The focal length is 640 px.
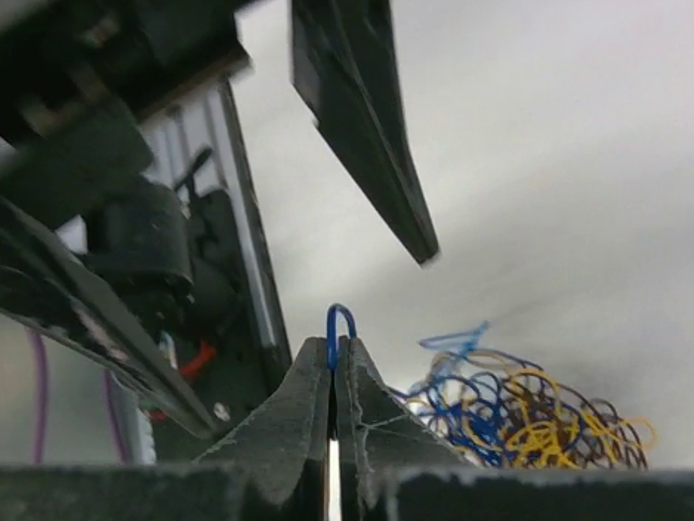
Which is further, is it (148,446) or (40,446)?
(40,446)

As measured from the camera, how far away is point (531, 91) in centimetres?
45.8

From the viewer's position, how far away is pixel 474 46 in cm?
49.0

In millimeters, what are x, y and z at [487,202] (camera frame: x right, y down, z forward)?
(97, -40, 443)

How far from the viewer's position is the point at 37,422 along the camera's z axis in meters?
0.535

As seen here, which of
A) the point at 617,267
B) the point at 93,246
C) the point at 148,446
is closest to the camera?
the point at 93,246

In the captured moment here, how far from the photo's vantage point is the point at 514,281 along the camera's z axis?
16.43 inches

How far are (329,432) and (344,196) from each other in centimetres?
40.7

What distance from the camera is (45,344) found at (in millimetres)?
560

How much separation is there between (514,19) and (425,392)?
28.5cm

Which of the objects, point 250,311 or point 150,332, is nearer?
point 150,332

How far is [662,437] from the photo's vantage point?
35.4cm

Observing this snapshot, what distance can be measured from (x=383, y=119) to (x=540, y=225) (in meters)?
0.279

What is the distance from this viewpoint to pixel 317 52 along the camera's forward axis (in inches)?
6.70

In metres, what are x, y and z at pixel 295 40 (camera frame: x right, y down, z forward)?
(-0.014, -0.061, 0.177)

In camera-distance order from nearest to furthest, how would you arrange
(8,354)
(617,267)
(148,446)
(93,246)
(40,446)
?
(93,246)
(617,267)
(148,446)
(40,446)
(8,354)

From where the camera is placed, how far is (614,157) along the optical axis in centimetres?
41.9

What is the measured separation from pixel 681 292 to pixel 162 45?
33.4 centimetres

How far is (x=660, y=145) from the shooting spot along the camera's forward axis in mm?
409

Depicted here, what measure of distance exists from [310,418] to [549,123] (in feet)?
1.305

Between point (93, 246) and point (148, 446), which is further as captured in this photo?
point (148, 446)

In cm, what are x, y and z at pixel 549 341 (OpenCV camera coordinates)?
(12.5, 5.0, 39.6)
